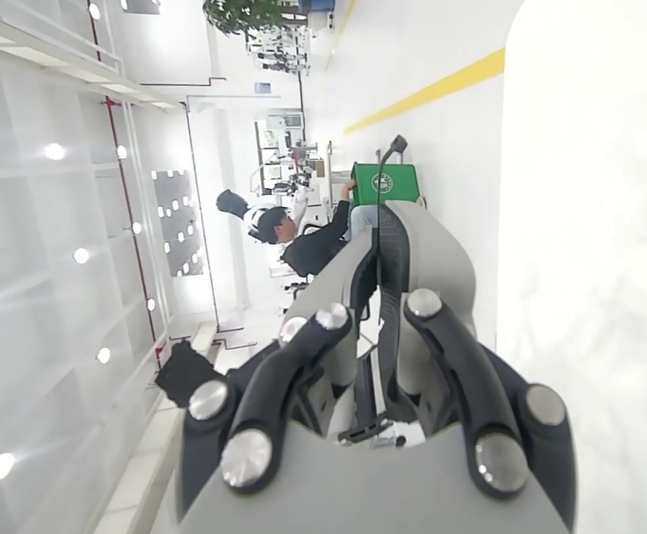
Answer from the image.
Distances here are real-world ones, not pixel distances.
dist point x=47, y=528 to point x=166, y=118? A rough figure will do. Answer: 6.4 m.
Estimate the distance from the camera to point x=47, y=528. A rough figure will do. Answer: 5.2 m.
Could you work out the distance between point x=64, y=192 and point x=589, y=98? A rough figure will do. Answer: 6.9 m.
